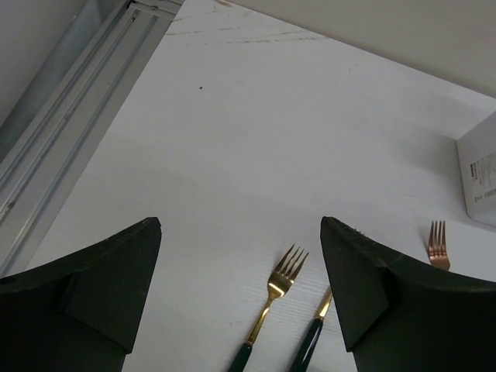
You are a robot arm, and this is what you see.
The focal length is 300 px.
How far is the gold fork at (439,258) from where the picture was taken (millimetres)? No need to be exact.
372 mm

